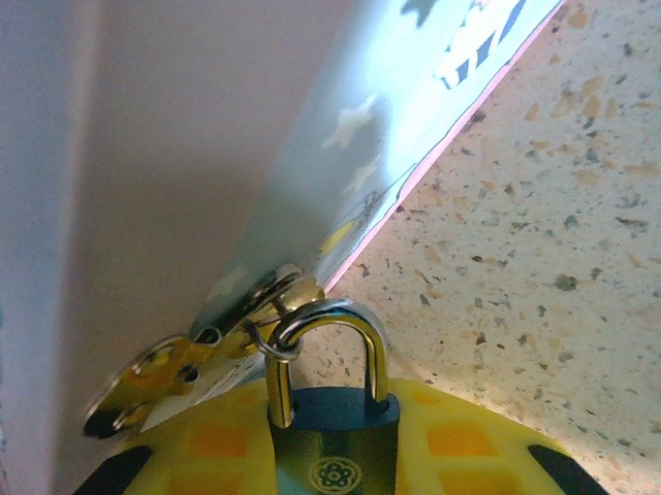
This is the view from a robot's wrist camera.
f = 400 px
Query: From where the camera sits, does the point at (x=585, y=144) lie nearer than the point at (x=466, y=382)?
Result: Yep
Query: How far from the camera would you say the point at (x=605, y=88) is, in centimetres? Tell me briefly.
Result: About 6.4 cm from the camera.
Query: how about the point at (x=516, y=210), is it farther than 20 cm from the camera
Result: Nope
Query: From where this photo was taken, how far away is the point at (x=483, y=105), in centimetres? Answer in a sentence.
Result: The camera is 7.6 cm from the point at (x=483, y=105).
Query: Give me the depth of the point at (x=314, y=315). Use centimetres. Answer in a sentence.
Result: I'd estimate 7.3 cm.
